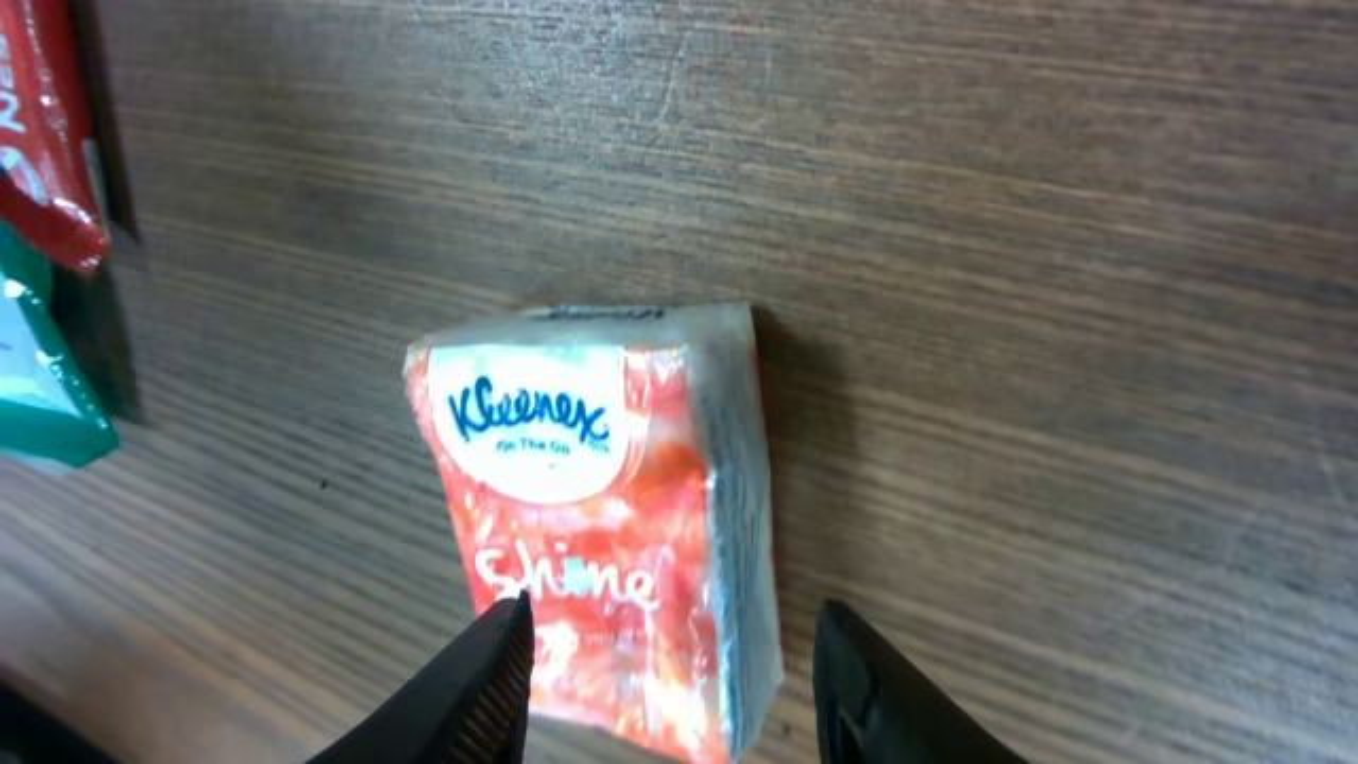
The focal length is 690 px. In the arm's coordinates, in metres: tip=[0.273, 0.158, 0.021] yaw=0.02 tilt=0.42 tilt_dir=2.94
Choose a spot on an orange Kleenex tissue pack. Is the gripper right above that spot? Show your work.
Orange Kleenex tissue pack: at (586, 404)
Going straight down, the gripper lands at: (695, 595)
Error right in the image ~ -0.016 m
Error up in the image ~ 0.028 m
Image right, in the arm's axes = (cos(yaw), sin(yaw)) = (cos(0.02), sin(0.02)) = (1.000, 0.020)
Image up, in the arm's axes = (-sin(yaw), cos(yaw)) = (-0.020, 1.000)
Move = error right * image right + error up * image up = -0.016 * (1.000, 0.020) + 0.028 * (-0.020, 1.000) = (-0.017, 0.028) m
Target = tip + move = (0.273, 0.158) + (-0.017, 0.028) = (0.256, 0.186) m
Distance to move = sqrt((-0.017)**2 + 0.028**2) = 0.033 m
Lined up (within 0.02 m)? 0.033 >= 0.02, so no
